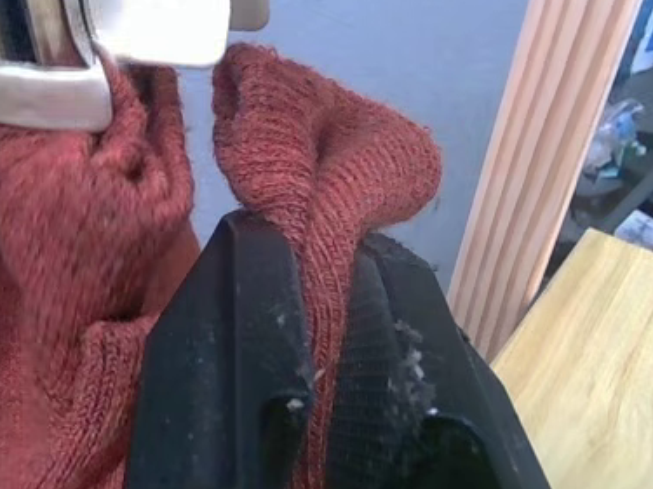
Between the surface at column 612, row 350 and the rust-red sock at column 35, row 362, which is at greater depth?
surface at column 612, row 350
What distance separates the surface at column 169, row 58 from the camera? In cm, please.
9.3
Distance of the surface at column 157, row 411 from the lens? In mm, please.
63
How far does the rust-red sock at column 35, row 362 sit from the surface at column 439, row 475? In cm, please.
5.2
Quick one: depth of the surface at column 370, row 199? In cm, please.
9.3
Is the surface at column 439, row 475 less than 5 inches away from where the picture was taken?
Yes.
